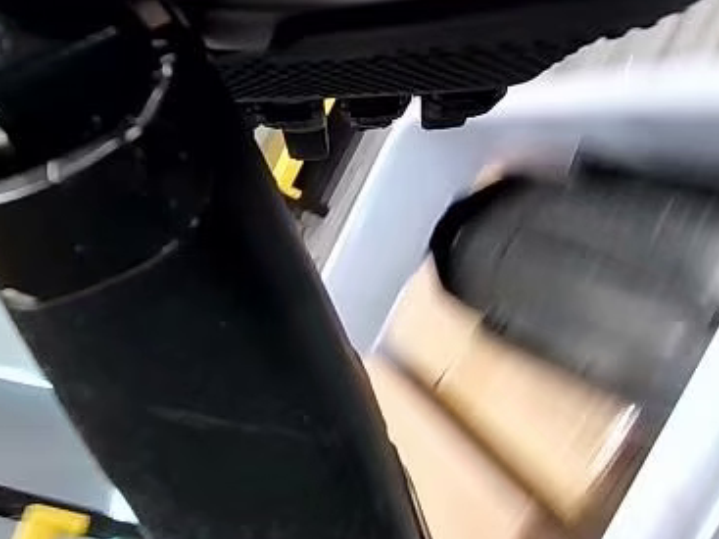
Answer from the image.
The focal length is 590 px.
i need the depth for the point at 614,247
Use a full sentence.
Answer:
The distance between the lens and the point at 614,247 is 372 millimetres.
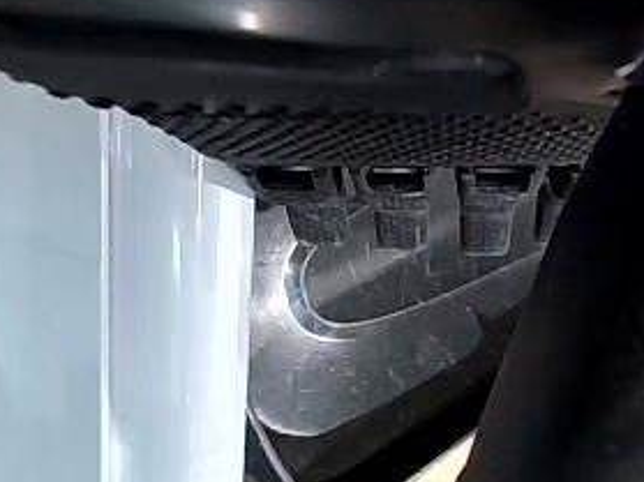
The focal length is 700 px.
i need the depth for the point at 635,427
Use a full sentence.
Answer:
The distance between the lens and the point at 635,427 is 62 millimetres.
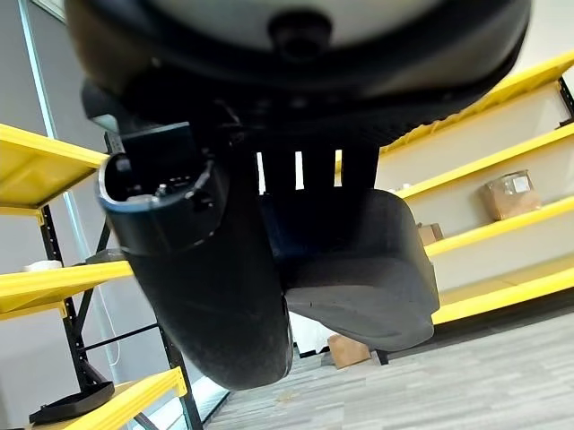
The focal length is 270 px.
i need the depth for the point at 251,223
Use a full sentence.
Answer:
The distance between the lens and the point at 251,223 is 73 millimetres.
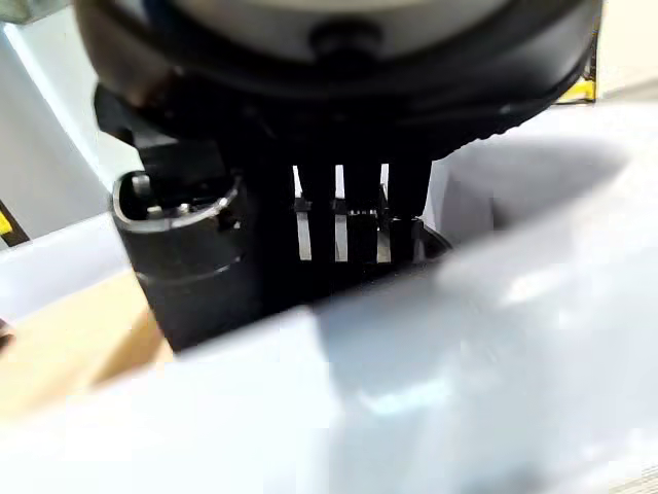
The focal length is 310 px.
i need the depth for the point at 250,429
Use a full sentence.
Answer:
The distance between the lens and the point at 250,429 is 68 millimetres.
